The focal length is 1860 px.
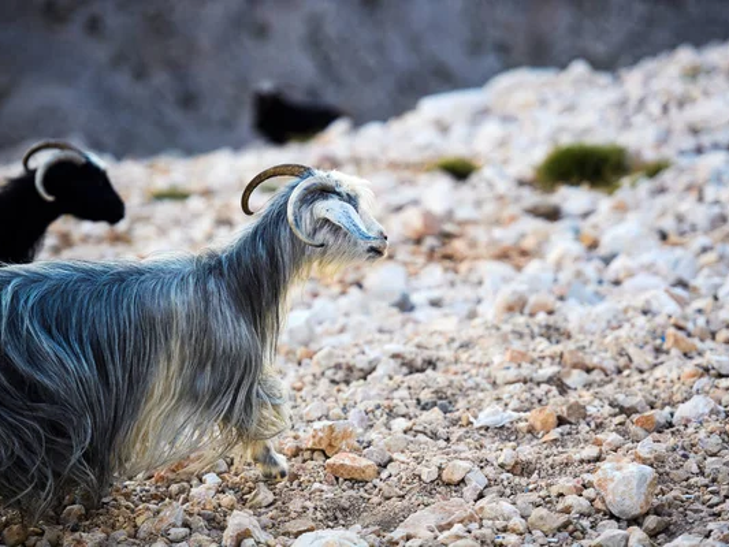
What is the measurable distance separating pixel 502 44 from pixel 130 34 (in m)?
8.61

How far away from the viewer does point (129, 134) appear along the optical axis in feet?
117

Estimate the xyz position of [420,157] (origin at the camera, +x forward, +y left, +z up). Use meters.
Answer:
(20.70, -0.62, 1.29)

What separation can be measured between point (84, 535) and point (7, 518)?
42 cm

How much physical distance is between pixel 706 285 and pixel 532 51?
1209 inches

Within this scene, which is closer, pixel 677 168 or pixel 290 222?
pixel 290 222

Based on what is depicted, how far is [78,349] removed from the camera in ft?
22.4

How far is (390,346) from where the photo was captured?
32.1 ft

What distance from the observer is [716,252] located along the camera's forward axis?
12.0 metres

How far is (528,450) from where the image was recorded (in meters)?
7.68

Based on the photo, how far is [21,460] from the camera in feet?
21.9

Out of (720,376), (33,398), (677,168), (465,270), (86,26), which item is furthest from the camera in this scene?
(86,26)

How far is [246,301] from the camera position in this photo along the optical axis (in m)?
7.54

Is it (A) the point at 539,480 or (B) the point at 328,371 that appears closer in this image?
(A) the point at 539,480

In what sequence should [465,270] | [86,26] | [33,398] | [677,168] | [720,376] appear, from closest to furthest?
1. [33,398]
2. [720,376]
3. [465,270]
4. [677,168]
5. [86,26]

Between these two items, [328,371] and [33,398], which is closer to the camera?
[33,398]

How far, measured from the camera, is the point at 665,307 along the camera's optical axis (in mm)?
10293

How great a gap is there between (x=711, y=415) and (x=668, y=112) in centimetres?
1260

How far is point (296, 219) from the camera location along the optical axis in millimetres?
7365

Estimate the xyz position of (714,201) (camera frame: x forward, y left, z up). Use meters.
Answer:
(14.19, -2.67, 0.55)

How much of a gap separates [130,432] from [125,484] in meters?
0.70

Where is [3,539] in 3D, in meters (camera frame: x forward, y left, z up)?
(6.91, 1.34, -0.99)

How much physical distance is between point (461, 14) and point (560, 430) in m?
34.1
